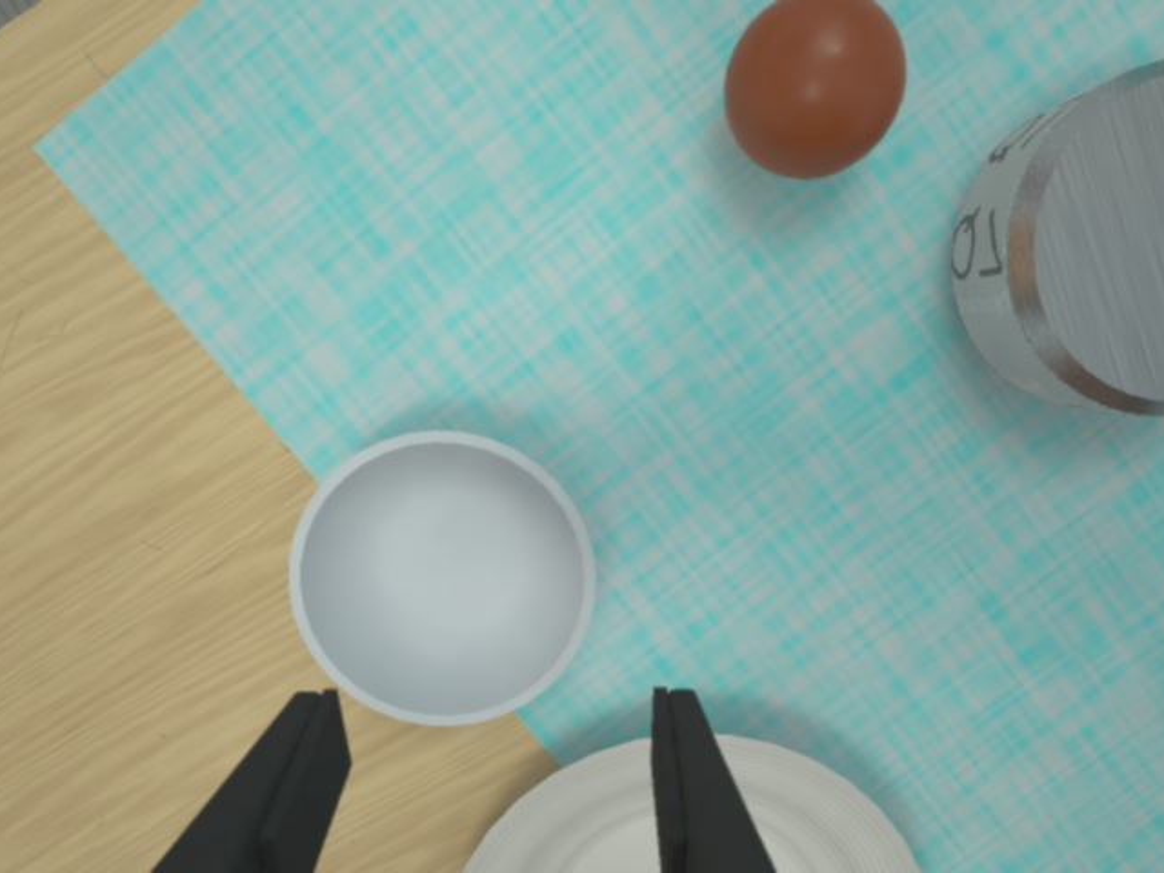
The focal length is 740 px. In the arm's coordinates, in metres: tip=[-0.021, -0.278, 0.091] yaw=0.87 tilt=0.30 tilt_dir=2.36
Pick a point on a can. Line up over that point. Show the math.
Can: pixel (1155, 240)
Going straight down, the gripper lands at: (529, 561)
Gap right in the image ≈ 0.151 m
Gap up in the image ≈ 0.086 m
Image right, in the arm's axes = (cos(yaw), sin(yaw)) = (cos(0.87), sin(0.87)) = (0.645, 0.764)
Image up, in the arm's axes = (-sin(yaw), cos(yaw)) = (-0.764, 0.645)
Move = gap right · image right + gap up · image up = 0.151 · (0.645, 0.764) + 0.086 · (-0.764, 0.645) = (0.032, 0.171) m
Goal = tip + move = (-0.021, -0.278) + (0.032, 0.171) = (0.011, -0.107) m
Distance to move = √(0.032² + 0.171²) = 0.174 m
Lined up before the move (within 0.02 m)? 0.174 ≥ 0.02, so no
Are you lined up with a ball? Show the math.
Ball: pixel (813, 86)
Going straight down, the gripper lands at: (529, 561)
Gap right in the image ≈ 0.067 m
Gap up in the image ≈ 0.118 m
Image right, in the arm's axes = (cos(yaw), sin(yaw)) = (cos(0.87), sin(0.87)) = (0.645, 0.764)
Image up, in the arm's axes = (-sin(yaw), cos(yaw)) = (-0.764, 0.645)
Move = gap right · image right + gap up · image up = 0.067 · (0.645, 0.764) + 0.118 · (-0.764, 0.645) = (-0.047, 0.127) m
Goal = tip + move = (-0.021, -0.278) + (-0.047, 0.127) = (-0.068, -0.151) m
Distance to move = √((-0.047)² + 0.127²) = 0.135 m
Lined up (within 0.02 m)? 0.135 ≥ 0.02, so no
